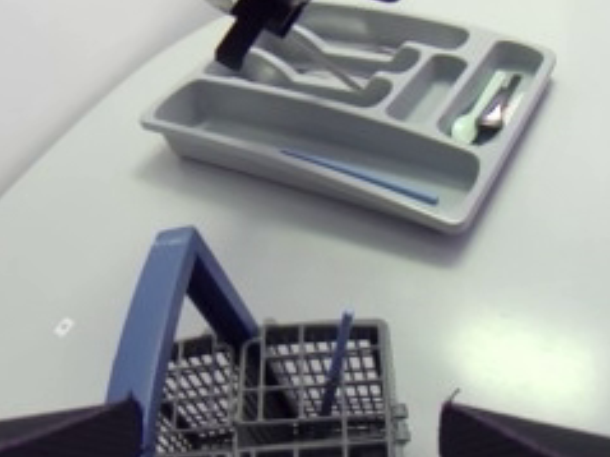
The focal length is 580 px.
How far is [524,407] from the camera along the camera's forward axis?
13.72 inches

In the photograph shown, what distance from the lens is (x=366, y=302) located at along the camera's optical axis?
0.438 metres

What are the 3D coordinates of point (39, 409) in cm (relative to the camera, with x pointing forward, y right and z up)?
(43.3, -22.4, -14.9)

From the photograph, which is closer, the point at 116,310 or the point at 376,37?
the point at 116,310

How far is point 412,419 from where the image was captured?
1.190 ft

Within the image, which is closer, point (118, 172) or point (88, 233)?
point (88, 233)

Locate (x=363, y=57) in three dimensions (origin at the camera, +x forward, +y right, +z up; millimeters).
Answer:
(643, 67, 197)

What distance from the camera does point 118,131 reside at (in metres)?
0.701

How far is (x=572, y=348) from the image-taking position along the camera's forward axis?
36.8 centimetres

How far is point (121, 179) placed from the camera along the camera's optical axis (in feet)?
2.055

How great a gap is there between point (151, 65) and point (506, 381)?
67.3 centimetres

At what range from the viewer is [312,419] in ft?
0.825

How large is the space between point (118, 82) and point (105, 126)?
0.432 ft

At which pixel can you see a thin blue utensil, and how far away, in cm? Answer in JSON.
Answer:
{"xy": [335, 366], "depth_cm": 26.2}

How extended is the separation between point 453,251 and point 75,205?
0.414 metres

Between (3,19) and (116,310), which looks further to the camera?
(3,19)

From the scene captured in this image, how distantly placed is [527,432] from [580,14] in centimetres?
76.3

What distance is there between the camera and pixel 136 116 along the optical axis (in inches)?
28.27
